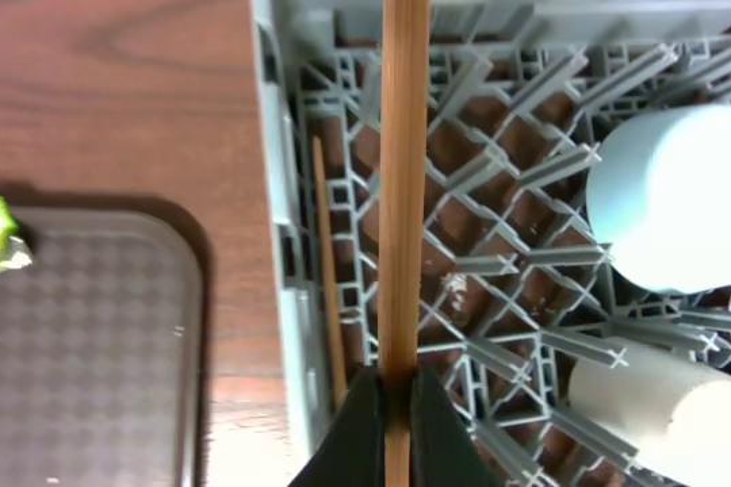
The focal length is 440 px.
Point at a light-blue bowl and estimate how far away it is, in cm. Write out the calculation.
Position in the image: (696, 196)
Edges: (682, 107), (716, 287)
Size in pixels = sqrt((716 - 682)^2 + (287 - 107)^2) = 183 px
Real size: about 10.1 cm
Distance from the camera = focal length * real size / size in pixels = 440 * 10.1 / 183 = 24.3 cm
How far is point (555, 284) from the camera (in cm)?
31.4
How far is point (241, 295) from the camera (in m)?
0.291
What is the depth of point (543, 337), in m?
0.293
